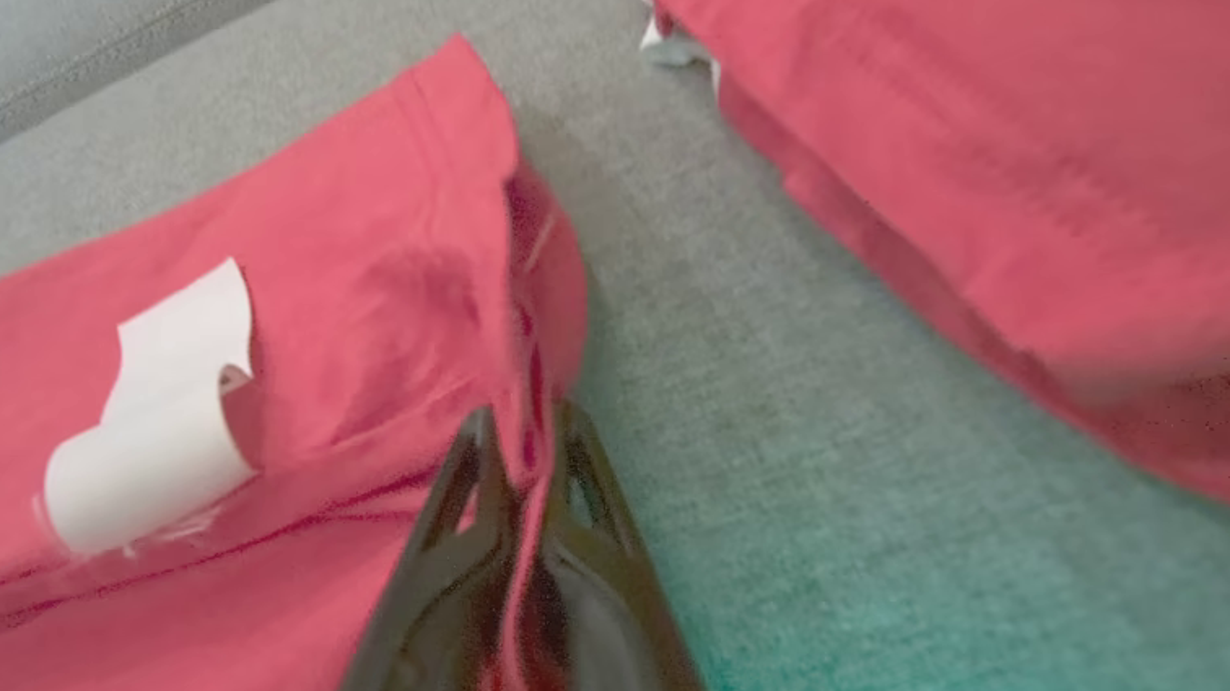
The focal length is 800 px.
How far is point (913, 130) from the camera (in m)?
0.097
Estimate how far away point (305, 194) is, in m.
0.147
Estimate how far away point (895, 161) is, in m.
0.098
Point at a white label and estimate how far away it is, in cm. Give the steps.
Location: (153, 431)
Endpoints: (44, 490), (251, 362)
Size in pixels = √((251 - 44)² + (490 - 362)²) = 243 px
Actual size ≈ 3.1 cm
Distance from the camera = focal length · actual size / size in pixels = 800 · 3.1 / 243 = 10.2 cm
